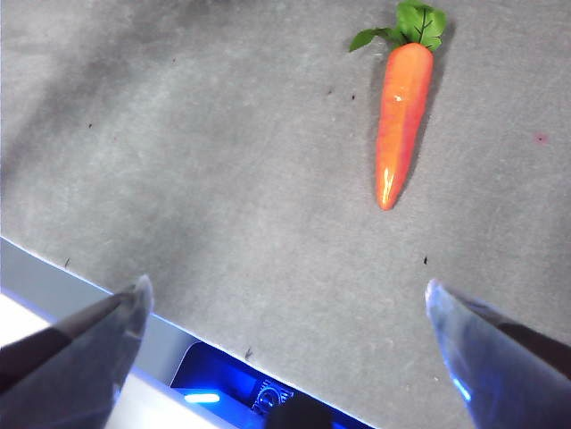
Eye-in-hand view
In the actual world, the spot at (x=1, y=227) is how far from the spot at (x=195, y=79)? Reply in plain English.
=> It comes to 273 millimeters.
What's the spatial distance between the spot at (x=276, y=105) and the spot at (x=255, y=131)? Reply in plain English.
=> approx 33 millimeters
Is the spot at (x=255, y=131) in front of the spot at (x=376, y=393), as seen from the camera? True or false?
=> False.
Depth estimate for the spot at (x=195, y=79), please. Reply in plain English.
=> Approximately 435 millimeters.
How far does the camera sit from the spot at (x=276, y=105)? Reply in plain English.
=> It's about 398 millimeters away.
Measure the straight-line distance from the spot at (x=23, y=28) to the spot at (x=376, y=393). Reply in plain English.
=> Just about 633 millimeters.
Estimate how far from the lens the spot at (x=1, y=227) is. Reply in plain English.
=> Around 451 millimeters.
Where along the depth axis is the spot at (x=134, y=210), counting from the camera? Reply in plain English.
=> About 407 millimeters from the camera.
